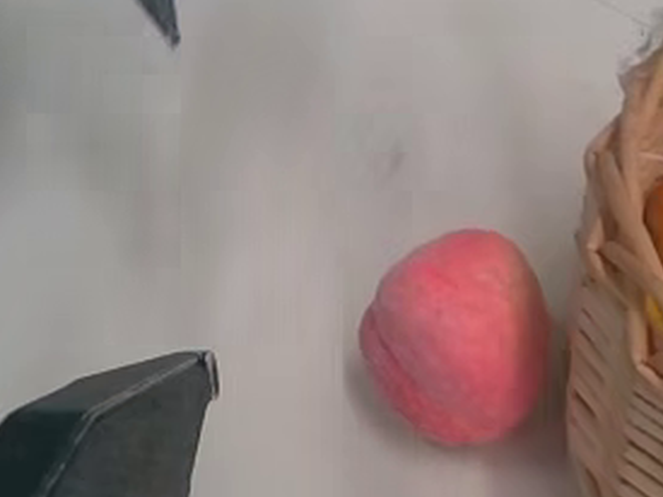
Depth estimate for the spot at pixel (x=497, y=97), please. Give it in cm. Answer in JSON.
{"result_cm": 42}

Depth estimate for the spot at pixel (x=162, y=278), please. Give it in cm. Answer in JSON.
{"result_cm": 36}

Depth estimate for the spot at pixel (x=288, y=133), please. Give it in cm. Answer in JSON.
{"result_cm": 42}

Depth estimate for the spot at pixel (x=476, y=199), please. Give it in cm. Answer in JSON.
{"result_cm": 37}

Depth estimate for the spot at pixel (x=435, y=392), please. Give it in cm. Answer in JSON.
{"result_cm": 28}

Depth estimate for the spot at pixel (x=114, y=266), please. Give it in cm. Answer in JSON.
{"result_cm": 37}

